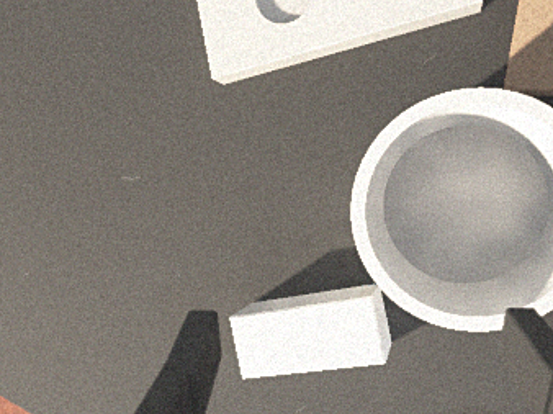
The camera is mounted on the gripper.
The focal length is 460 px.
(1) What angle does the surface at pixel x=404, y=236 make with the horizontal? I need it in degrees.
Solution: 0
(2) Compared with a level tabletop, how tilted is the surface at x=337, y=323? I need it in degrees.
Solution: 0
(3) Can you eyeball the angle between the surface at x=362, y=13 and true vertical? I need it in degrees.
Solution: 90
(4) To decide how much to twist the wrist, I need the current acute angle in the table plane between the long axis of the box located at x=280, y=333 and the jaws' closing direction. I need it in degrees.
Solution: 11
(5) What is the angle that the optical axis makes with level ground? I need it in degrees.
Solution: 70
